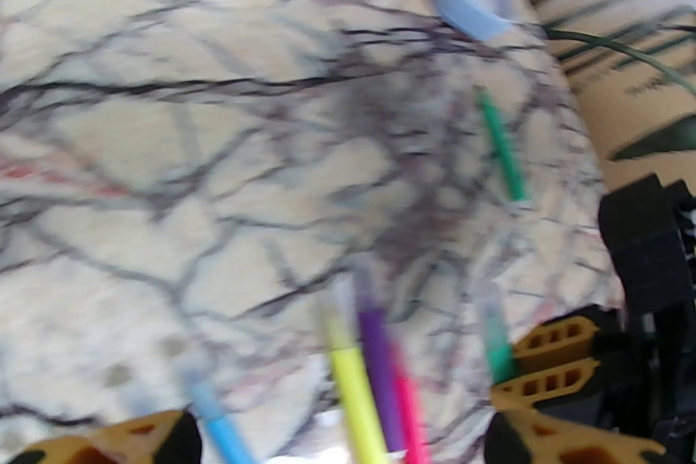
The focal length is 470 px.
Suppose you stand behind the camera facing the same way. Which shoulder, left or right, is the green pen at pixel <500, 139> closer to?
right

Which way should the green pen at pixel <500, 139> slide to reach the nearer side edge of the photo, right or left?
right

